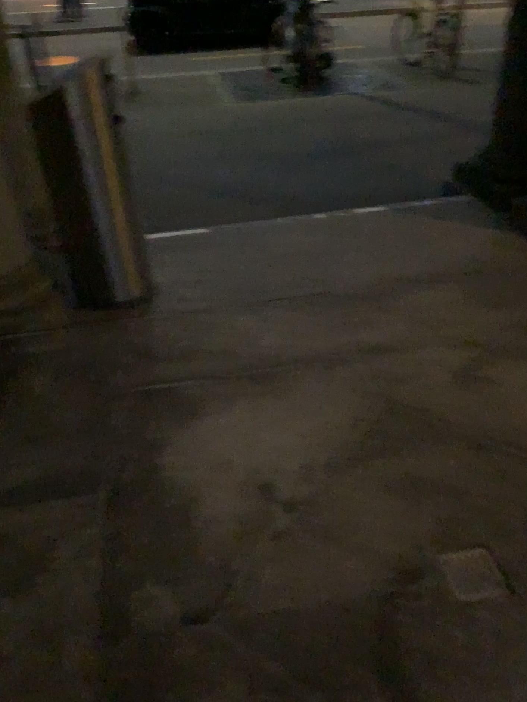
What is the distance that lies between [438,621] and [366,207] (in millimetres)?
2749

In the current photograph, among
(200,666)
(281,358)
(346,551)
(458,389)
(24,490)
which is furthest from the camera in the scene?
(281,358)

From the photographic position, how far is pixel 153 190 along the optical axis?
452cm

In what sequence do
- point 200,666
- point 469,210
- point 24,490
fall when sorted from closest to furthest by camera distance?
point 200,666, point 24,490, point 469,210

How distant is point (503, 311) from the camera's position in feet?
8.41

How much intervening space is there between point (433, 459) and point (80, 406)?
126 cm

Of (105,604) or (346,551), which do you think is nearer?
(105,604)

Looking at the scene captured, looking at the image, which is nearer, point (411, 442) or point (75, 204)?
point (411, 442)

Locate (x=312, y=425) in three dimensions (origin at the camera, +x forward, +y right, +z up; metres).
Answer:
(2.05, 0.17, -0.26)

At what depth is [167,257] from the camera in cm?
316

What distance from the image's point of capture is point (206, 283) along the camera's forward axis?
114 inches

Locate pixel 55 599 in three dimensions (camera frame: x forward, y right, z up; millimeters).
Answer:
(1551, -542, -646)

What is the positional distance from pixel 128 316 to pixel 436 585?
1726 mm

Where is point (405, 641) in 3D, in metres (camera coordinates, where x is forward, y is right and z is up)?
(1.43, 0.34, -0.69)

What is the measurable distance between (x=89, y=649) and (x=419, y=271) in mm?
2176

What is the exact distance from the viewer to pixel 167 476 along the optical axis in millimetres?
1885

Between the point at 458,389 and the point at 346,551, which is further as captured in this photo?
the point at 458,389

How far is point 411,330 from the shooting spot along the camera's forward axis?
2.48 meters

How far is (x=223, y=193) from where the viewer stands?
4338 millimetres

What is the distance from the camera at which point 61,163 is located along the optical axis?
2352 mm

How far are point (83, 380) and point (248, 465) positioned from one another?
80cm

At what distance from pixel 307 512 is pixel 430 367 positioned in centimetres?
84

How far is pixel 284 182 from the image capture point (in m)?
4.50
